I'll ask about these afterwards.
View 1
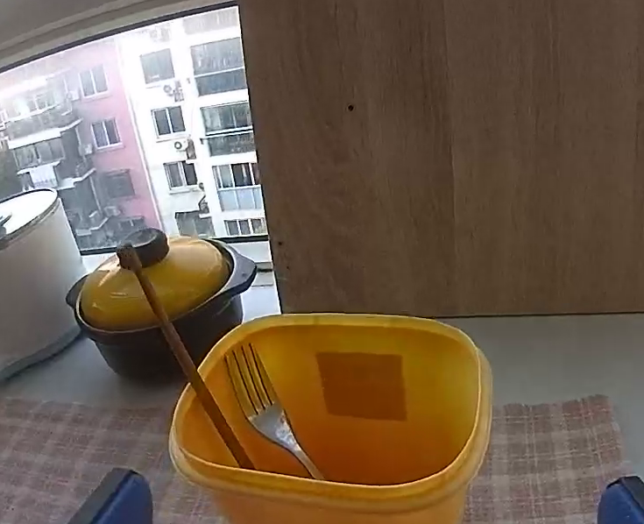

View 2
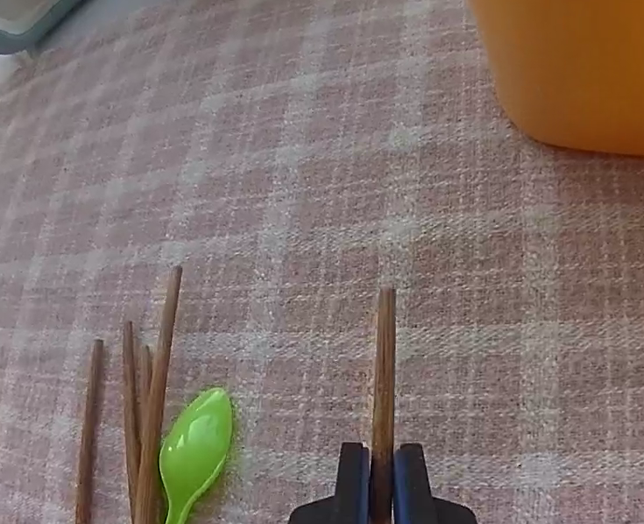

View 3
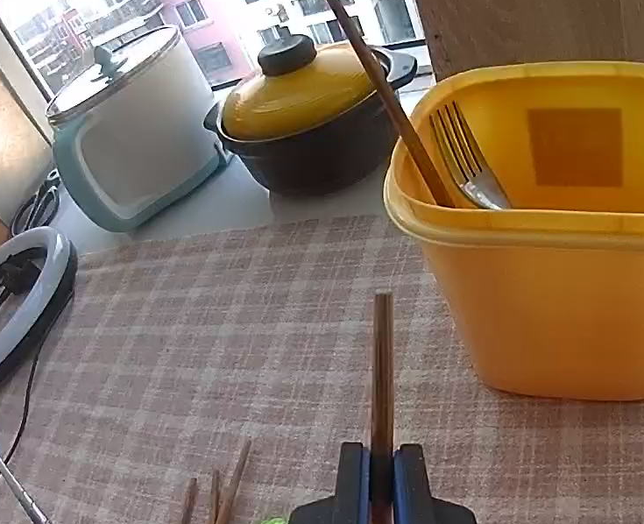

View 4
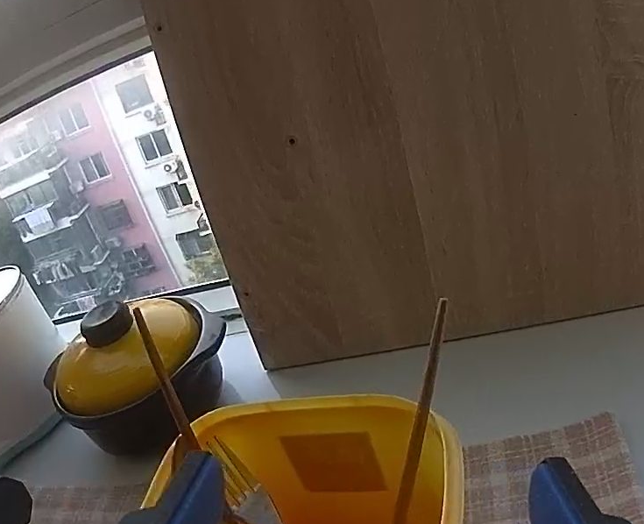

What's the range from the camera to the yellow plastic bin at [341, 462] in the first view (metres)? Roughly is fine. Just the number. 0.34
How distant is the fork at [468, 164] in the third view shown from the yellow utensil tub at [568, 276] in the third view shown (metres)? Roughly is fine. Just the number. 0.10
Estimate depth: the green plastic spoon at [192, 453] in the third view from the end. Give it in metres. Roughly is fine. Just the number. 0.17
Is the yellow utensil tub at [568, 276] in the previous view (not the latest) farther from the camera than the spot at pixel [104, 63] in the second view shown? no
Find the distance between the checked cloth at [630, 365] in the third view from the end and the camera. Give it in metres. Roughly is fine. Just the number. 0.14
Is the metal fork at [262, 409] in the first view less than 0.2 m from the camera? no
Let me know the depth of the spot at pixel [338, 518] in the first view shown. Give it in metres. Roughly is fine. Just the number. 0.21
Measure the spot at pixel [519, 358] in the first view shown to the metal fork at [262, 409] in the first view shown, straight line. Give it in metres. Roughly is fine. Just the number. 0.26
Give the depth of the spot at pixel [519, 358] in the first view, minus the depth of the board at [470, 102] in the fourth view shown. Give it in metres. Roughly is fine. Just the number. 0.06
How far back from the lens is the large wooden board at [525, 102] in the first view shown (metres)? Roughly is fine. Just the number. 0.43
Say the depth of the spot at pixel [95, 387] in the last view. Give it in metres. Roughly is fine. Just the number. 0.43
